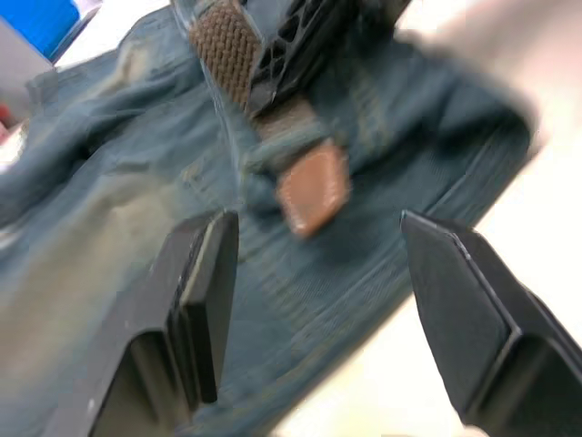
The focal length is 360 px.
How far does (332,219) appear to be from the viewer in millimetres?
156

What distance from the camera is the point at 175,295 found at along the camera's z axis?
0.200ft

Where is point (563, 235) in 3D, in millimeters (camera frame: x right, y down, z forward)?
(97, 7, 125)

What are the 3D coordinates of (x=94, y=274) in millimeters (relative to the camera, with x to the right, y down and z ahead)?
(-114, 34, 209)

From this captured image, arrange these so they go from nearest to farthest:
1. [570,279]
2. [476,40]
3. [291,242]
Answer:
1. [570,279]
2. [291,242]
3. [476,40]

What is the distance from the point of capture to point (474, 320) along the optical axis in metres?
0.07

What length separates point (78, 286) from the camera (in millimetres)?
209

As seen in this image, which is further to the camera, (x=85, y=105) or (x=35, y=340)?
(x=85, y=105)

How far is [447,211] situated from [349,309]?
5.3cm

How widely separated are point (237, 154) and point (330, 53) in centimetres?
7.3

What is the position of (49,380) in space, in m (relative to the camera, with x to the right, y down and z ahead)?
(-0.120, 0.082, 0.179)

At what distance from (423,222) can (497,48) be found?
0.16 metres

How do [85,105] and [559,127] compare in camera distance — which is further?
[85,105]

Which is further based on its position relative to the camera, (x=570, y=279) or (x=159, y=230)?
(x=159, y=230)

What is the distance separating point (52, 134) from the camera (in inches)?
11.31

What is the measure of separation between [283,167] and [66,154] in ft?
0.70

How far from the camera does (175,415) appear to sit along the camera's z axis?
6.5 cm

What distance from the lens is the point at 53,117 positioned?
16.01 inches

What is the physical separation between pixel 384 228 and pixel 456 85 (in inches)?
2.60

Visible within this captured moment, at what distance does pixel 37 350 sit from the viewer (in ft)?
0.64

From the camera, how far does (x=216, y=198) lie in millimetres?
200

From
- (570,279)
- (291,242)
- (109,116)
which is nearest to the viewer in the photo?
(570,279)

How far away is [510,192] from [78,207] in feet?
0.86
